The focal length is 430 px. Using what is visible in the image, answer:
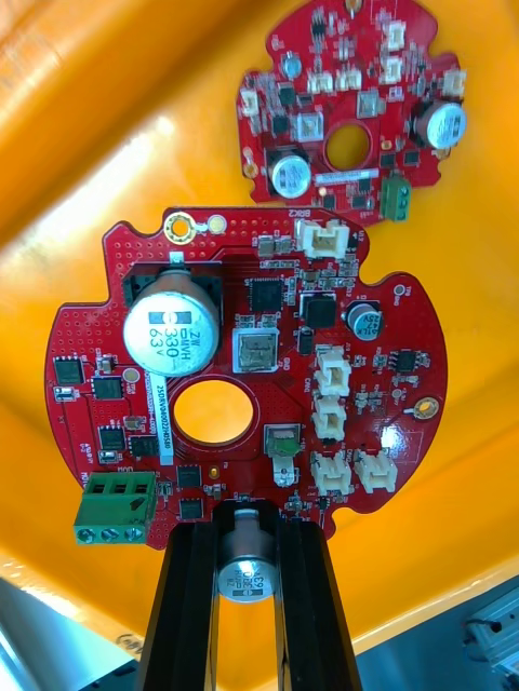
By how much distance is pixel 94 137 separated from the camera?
0.559 ft

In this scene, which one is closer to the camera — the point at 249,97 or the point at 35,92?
the point at 35,92

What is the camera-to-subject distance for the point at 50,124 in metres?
0.133

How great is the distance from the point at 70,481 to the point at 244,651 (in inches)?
6.18

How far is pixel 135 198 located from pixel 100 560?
0.191 metres

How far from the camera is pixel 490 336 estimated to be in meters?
0.231

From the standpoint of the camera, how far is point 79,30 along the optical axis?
111 millimetres

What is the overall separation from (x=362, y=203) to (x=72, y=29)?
130 mm

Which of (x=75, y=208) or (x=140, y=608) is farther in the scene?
(x=140, y=608)

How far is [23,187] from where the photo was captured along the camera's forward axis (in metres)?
0.161

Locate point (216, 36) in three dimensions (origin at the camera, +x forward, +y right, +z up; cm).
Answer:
(16.2, -1.3, 11.6)

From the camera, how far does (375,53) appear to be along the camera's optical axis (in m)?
0.160

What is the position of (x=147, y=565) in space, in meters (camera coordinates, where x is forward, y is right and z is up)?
(0.251, -0.060, -0.137)

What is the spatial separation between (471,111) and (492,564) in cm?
22.4

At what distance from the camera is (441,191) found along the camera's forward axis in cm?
19.7

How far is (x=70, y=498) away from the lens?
23.5cm

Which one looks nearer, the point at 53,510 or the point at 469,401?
the point at 53,510
